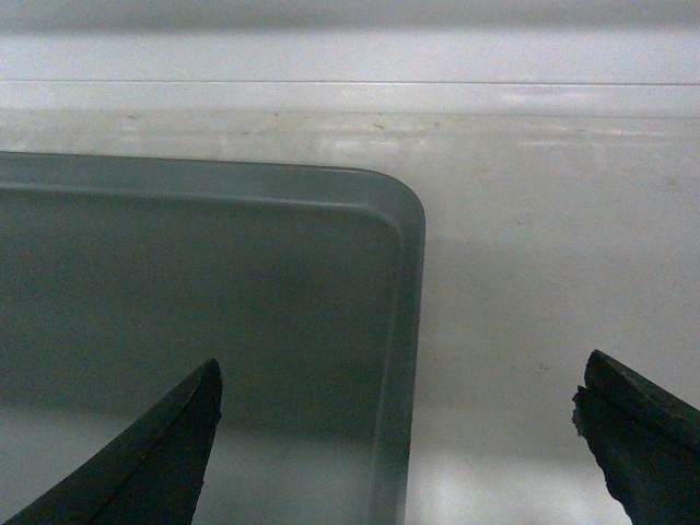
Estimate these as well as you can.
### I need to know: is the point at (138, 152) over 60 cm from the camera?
No.

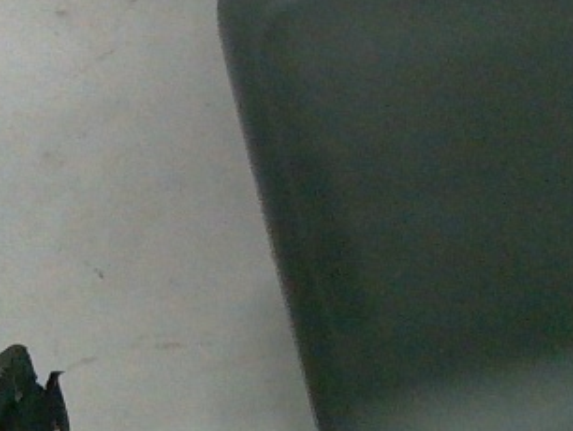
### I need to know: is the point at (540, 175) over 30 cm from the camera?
No.

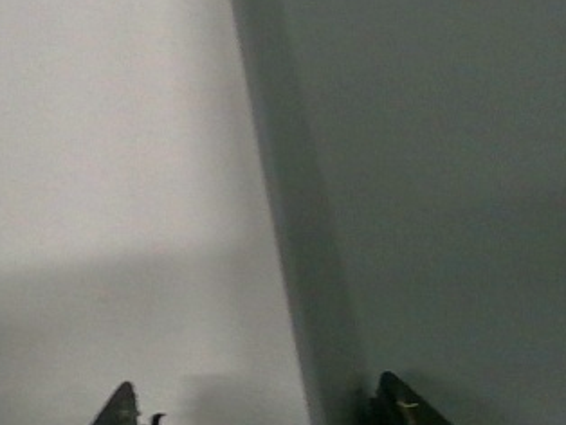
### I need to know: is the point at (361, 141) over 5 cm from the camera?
Yes.

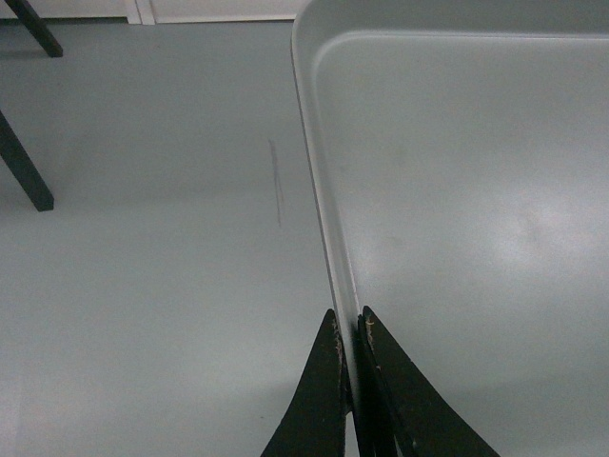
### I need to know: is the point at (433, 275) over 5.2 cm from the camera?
Yes.

